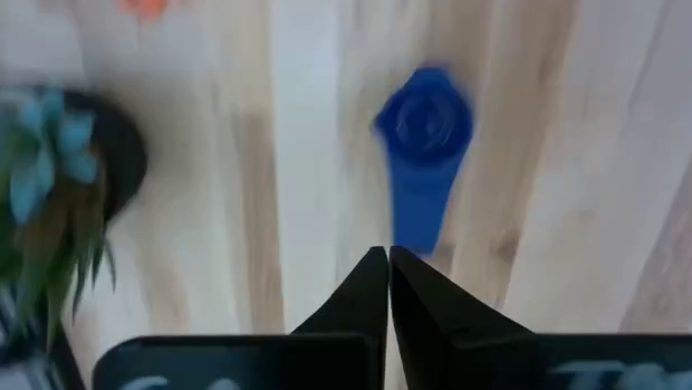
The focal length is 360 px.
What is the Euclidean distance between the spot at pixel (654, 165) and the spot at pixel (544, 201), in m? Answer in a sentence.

The distance separating the spot at pixel (654, 165) and the spot at pixel (544, 201) is roughly 0.067 meters.

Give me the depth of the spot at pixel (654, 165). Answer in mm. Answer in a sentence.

The spot at pixel (654, 165) sits 220 millimeters from the camera.

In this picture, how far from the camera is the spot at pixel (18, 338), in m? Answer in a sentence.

The distance between the lens and the spot at pixel (18, 338) is 0.344 meters.

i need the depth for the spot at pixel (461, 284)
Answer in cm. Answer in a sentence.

The range from the camera to the spot at pixel (461, 284) is 27.2 centimeters.

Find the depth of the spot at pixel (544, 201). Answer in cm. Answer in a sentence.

The z-distance from the camera to the spot at pixel (544, 201) is 23.9 centimeters.

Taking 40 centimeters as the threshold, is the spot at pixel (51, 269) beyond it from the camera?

no

